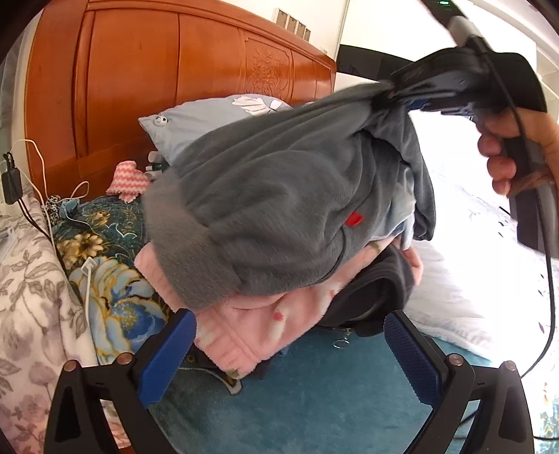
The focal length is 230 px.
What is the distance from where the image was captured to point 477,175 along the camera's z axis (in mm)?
1293

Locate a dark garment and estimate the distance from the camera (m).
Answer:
(373, 301), 0.213 m

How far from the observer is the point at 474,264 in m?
0.43

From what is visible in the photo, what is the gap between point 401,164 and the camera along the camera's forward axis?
0.24 meters

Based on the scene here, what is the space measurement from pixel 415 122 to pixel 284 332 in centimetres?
185.9

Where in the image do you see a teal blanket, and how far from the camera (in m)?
(321,408), 0.182 m

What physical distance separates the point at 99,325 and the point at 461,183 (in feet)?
7.02

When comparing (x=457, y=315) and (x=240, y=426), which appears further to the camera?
(x=457, y=315)

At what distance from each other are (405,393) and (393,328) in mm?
211

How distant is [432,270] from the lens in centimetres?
38.8

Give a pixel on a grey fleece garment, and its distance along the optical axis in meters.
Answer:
(270, 205), 0.159 meters

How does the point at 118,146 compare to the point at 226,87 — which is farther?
the point at 226,87

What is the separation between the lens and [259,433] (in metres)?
0.15

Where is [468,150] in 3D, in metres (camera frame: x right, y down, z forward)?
(1.467, -0.643, 1.264)

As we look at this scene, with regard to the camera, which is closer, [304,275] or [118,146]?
[304,275]

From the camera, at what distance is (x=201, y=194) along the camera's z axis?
18.1 centimetres

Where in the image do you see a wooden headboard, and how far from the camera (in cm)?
(173,79), 48.3 cm

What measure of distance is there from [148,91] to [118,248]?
1.329 ft

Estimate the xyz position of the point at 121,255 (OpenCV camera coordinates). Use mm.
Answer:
(-258, 40, 305)

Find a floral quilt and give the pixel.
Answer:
[22, 297]

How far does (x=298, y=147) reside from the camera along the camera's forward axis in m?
0.19

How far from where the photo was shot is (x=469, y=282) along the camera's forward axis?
0.37 metres
